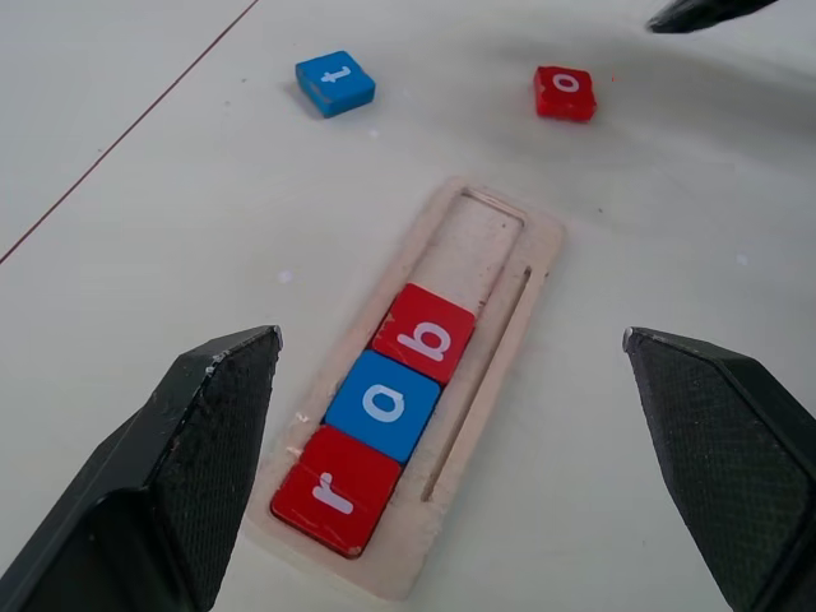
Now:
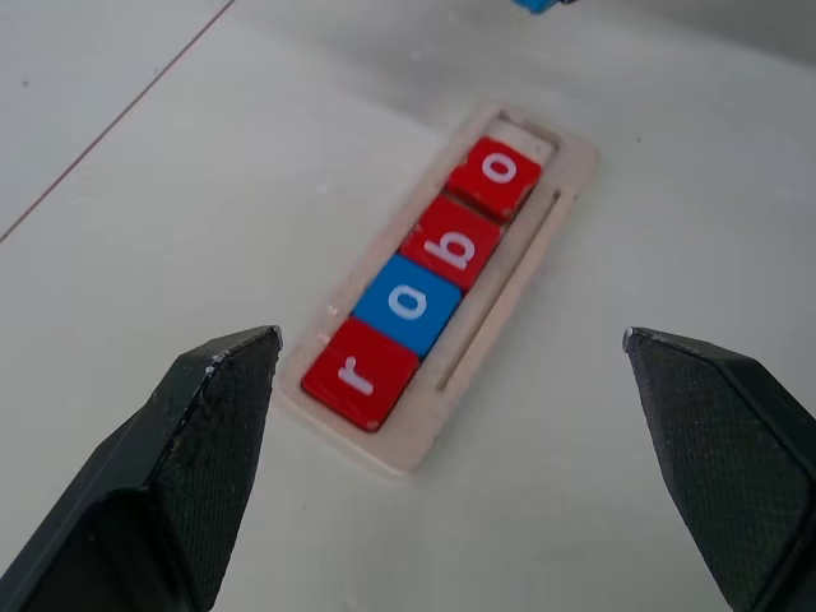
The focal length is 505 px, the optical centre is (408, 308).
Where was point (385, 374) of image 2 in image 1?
[365, 488]
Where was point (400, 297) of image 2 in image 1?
[376, 398]
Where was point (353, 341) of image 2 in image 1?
[327, 453]
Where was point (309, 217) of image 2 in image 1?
[270, 312]
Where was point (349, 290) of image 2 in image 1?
[319, 392]
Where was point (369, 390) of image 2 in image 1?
[348, 509]
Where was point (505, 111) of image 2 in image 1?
[467, 188]
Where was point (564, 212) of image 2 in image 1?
[536, 290]
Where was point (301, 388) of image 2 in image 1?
[271, 513]
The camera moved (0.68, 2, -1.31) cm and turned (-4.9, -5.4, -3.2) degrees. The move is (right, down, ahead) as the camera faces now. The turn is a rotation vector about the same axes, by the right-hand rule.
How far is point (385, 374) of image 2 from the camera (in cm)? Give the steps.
Same point in image 1: (365, 488)
Lens distortion: small
Without the rotation = (365, 488) rotated by (4.9, 5.4, 3.2) degrees = (405, 439)
Disparity in y = 439 - 374 = 65 px
Pixels from centre = 439 - 308 = 131 px
Depth = (focal length · move down - pixels from centre · move ahead) / disparity = (505 · 2 - 131 · (-1.31)) / 65 = (1010 - (-171.61)) / 65 = 1181.61 / 65 = 18.2 cm
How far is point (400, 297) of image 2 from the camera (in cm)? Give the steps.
Same point in image 1: (376, 398)
Lens distortion: small
Without the rotation = (376, 398) rotated by (4.9, 5.4, 3.2) degrees = (420, 353)
Disparity in y = 353 - 297 = 56 px
Pixels from centre = 353 - 308 = 45 px
Depth = (focal length · move down - pixels from centre · move ahead) / disparity = (505 · 2 - 45 · (-1.31)) / 56 = (1010 - (-58.95)) / 56 = 1068.95 / 56 = 19.1 cm
